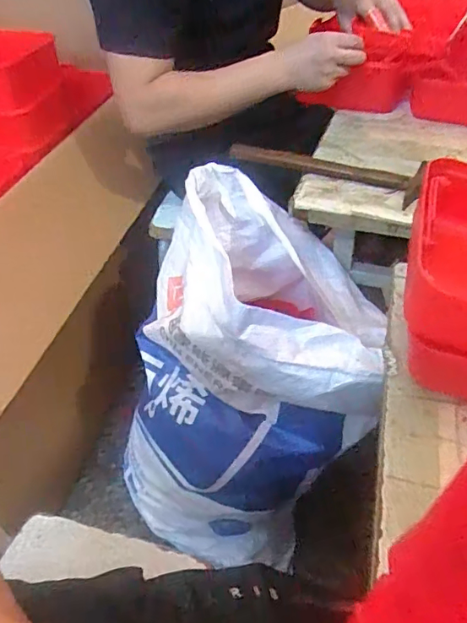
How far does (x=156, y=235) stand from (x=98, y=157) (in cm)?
19.6

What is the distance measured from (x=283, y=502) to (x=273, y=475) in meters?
0.082

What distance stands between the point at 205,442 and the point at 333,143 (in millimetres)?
512

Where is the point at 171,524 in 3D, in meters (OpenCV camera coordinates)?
(-0.107, 0.369, 0.903)

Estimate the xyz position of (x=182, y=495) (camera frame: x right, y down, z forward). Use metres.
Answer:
(-0.081, 0.300, 0.845)

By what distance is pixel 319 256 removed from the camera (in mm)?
733

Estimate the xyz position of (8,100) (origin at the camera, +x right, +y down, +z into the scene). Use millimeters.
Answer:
(-382, -358, 855)

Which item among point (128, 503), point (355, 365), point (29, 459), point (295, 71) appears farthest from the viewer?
point (29, 459)

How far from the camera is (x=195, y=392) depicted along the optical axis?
73.2 cm

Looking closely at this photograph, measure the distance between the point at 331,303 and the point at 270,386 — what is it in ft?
0.605

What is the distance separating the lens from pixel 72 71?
3.938ft

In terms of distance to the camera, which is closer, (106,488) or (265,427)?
(265,427)

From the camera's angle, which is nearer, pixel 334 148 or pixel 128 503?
pixel 334 148

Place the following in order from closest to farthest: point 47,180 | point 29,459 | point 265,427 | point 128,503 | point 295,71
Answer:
point 265,427 → point 295,71 → point 47,180 → point 128,503 → point 29,459

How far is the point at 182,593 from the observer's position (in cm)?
44.7

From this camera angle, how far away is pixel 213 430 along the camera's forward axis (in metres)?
0.733

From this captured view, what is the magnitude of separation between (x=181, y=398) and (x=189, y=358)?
0.103m

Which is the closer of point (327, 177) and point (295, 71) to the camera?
point (327, 177)

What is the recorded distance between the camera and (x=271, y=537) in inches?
34.16

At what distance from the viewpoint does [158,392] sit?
2.431 ft

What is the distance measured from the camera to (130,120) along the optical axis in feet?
2.986

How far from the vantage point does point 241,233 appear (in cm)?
83.5

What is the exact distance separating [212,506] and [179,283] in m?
0.367
